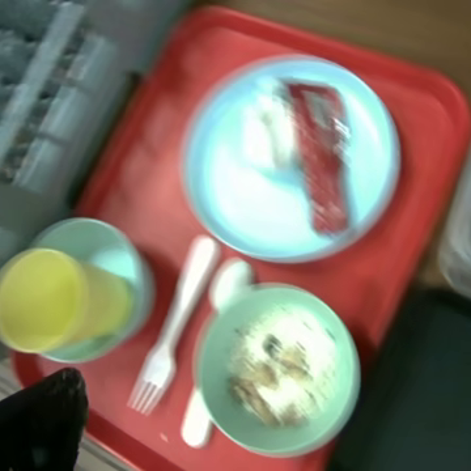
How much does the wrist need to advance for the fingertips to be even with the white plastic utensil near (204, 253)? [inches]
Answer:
10.3 in along the approach axis.
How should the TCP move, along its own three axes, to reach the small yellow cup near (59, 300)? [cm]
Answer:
The fingertips will meet the small yellow cup near (59, 300) after a gripper-frame move of 18.3 cm to the left, 11.5 cm down and 20.9 cm forward.
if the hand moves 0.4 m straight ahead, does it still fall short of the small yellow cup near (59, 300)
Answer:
No
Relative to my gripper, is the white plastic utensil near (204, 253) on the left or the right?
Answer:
Hmm, left.
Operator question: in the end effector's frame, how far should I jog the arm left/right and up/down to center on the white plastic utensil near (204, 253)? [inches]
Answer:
The in-plane displacement from the gripper axis to the white plastic utensil near (204, 253) amounts to 3.0 in to the left and 3.9 in down.
